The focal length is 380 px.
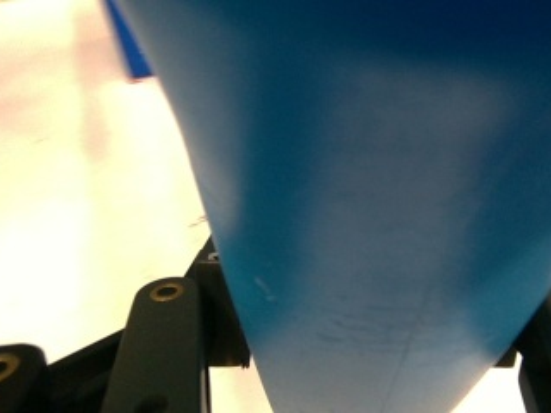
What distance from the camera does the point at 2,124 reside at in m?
0.34

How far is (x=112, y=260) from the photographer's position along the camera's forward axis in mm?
254

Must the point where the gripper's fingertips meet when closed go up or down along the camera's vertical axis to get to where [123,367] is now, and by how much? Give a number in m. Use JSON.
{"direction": "down", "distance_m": 0.017}

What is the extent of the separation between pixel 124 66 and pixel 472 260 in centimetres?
41.9

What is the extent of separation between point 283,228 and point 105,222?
252 millimetres

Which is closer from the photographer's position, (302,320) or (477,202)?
(477,202)

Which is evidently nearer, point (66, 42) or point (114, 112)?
point (114, 112)

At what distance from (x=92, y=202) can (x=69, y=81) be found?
0.16m

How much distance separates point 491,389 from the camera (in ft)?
0.65

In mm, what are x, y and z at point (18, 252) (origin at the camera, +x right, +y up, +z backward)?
(-167, -30, -260)

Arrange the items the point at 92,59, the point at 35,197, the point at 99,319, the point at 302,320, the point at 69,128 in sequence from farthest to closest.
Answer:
the point at 92,59
the point at 69,128
the point at 35,197
the point at 99,319
the point at 302,320

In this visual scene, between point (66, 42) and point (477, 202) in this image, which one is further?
point (66, 42)

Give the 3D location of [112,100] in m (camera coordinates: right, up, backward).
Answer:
(-0.149, 0.098, -0.360)

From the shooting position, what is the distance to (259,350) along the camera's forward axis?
7.9cm

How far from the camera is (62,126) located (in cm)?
33.8

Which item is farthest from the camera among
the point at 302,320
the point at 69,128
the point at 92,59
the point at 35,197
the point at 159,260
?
the point at 92,59

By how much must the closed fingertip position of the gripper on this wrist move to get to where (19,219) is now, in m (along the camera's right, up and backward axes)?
(-0.196, -0.003, -0.165)

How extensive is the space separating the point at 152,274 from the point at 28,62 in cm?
29.7

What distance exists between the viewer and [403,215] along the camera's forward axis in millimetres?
44

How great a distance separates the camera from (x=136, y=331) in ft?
0.21

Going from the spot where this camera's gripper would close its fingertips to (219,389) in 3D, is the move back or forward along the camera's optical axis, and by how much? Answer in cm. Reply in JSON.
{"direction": "forward", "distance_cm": 9.1}

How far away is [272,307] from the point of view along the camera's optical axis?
0.211 feet

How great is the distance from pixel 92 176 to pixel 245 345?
0.862 ft

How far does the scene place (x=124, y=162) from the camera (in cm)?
31.0

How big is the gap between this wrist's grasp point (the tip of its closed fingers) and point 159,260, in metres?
0.17

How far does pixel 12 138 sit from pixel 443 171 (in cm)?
37.5

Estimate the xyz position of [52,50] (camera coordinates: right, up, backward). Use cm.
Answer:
(-23.3, 16.4, -41.4)
